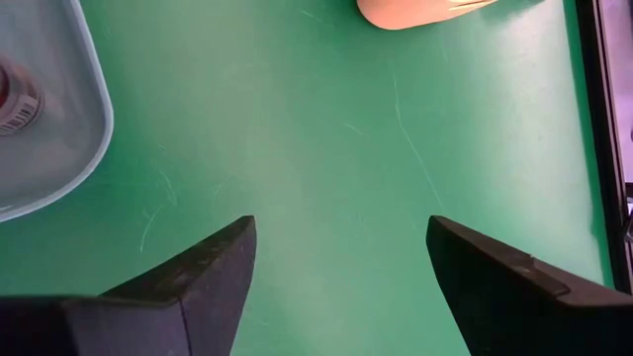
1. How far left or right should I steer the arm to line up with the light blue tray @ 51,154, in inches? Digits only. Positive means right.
-6.5
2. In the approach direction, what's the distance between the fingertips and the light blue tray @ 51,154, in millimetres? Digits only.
82
